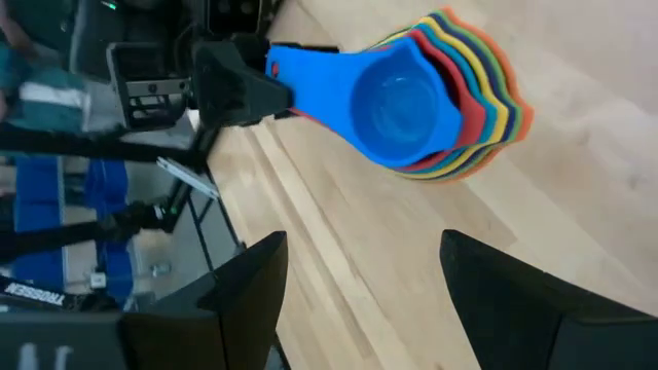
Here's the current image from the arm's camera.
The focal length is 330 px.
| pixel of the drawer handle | Drawer handle not found. |
